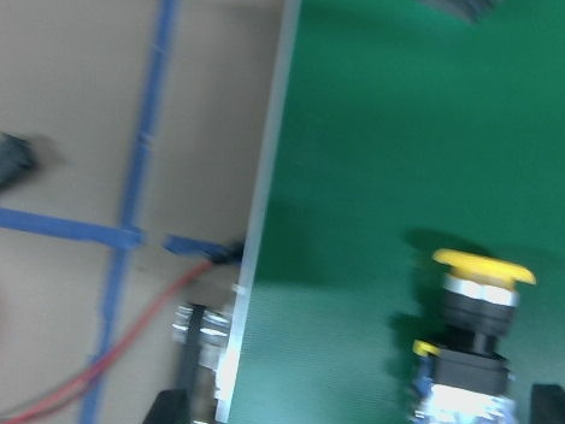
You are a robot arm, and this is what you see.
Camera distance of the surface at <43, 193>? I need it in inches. About 12.1 in.
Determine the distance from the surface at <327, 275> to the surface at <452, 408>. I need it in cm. About 7.2 cm.
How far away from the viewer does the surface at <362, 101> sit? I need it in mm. About 239 mm.
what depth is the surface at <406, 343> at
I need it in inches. About 9.2 in.
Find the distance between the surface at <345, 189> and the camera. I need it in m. About 0.237 m.
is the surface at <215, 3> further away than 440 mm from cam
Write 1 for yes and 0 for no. 0
